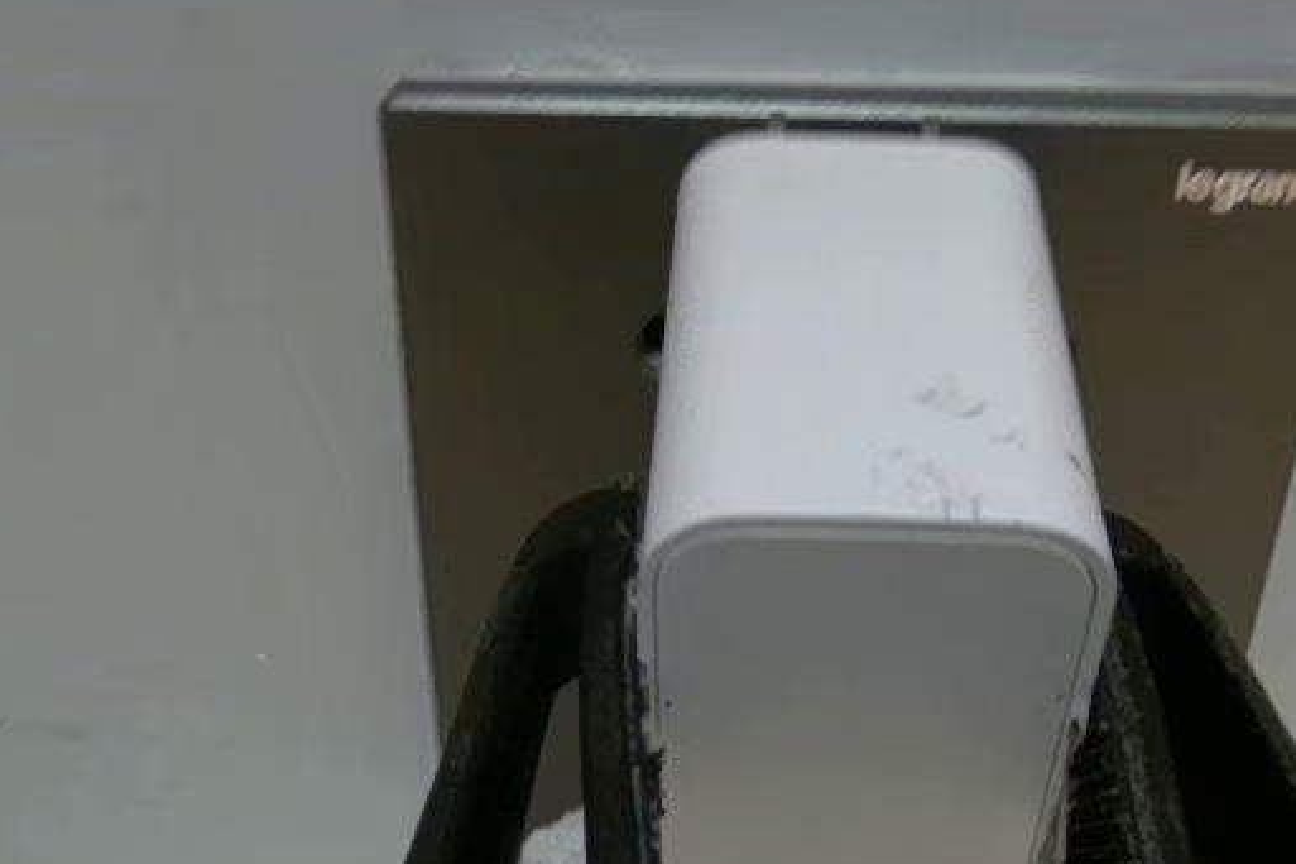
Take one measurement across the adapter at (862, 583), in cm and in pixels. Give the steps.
Real span ≈ 3.0 cm
Endpoints: (637, 583), (1112, 583)
Span in the image = 1112 - 637 = 475 px
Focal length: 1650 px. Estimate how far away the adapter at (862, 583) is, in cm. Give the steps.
Depth = focal length · real span / span in the image = 1650 · 3.0 / 475 = 10.4 cm
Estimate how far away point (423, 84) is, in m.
0.14
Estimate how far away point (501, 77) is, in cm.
14.4
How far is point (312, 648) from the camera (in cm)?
18.2
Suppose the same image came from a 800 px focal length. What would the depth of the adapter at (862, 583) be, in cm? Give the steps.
Depth = focal length · real span / span in the image = 800 · 3.0 / 475 = 5.1 cm
